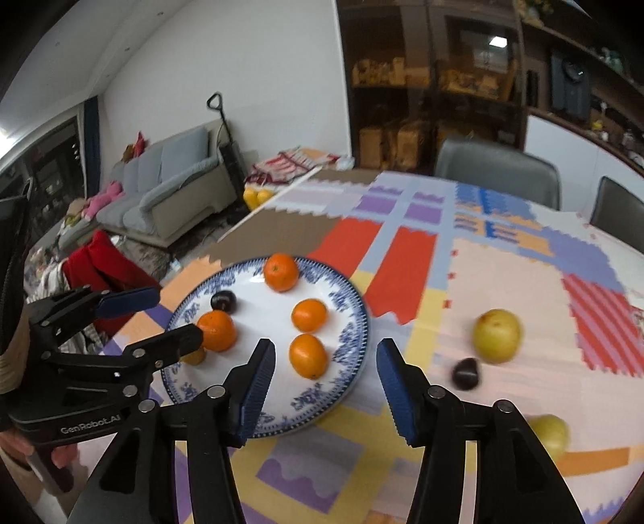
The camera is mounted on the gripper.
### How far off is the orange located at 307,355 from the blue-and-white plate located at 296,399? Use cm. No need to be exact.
~4 cm

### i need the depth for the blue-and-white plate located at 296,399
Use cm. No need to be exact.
The depth is 18 cm.

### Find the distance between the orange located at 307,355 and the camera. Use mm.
The depth is 184 mm.

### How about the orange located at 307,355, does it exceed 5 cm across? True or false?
false

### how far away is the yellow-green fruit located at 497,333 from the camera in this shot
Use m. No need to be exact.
About 0.16 m from the camera.

